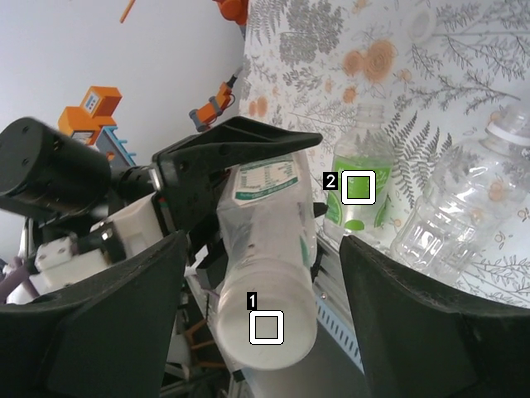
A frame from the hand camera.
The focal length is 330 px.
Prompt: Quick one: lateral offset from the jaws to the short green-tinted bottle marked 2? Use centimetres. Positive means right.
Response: +9.9

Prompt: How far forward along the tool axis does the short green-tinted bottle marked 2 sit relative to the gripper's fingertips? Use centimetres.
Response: 15.3

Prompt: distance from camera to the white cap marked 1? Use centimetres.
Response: 12.2

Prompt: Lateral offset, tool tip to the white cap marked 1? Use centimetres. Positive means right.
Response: +0.2

